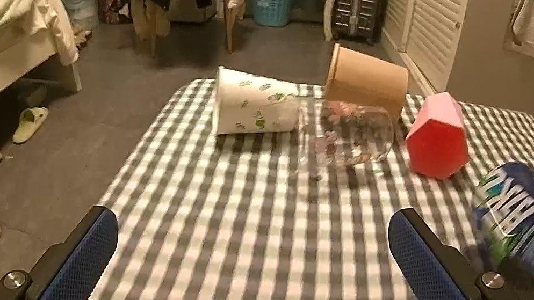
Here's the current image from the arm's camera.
Operator: Which side edge of the image is the white paper cup at 254,108 not nearer to than the blue bottle at 527,226, right or left?
Robot: right
Operator: In which direction, rightward or leftward from the camera, would a sideways sweep of the white paper cup at 254,108 bring it into contact with the blue bottle at 527,226?
Robot: rightward
Operator: Where would you grab the brown paper cup at 367,82, its right or left side, to pull it in toward the middle of the image?
Robot: left
Operator: Using a depth slice that isolates whichever of the white paper cup at 254,108 and the blue bottle at 527,226 is nearer, would the slice exclude the blue bottle at 527,226?
Robot: no
Operator: If a ripple spread out evenly in all directions from the camera, which object would it pass second, the blue bottle at 527,226 or the pink cup at 437,136?
Robot: the pink cup
